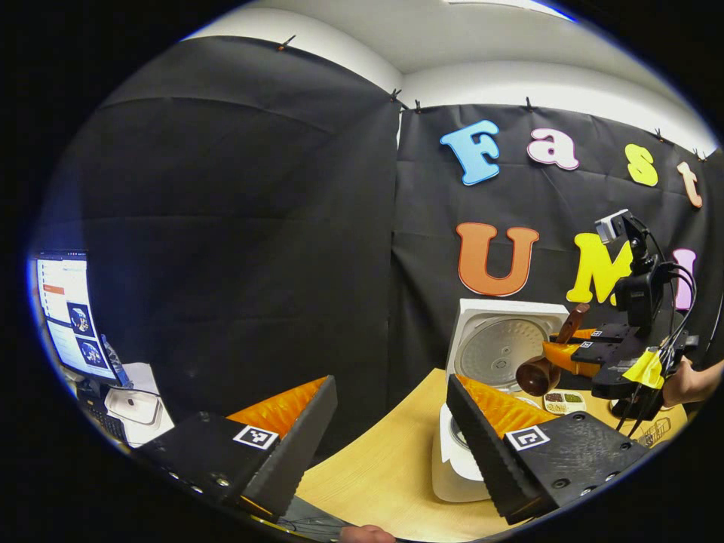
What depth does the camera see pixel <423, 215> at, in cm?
89.6 cm.
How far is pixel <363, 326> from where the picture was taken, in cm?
86.7 cm.
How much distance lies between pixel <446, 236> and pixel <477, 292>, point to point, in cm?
26.8 cm.
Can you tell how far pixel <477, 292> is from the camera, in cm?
79.4 cm.
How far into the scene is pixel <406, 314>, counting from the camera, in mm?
923 mm.
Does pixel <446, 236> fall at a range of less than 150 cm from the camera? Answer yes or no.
Yes.
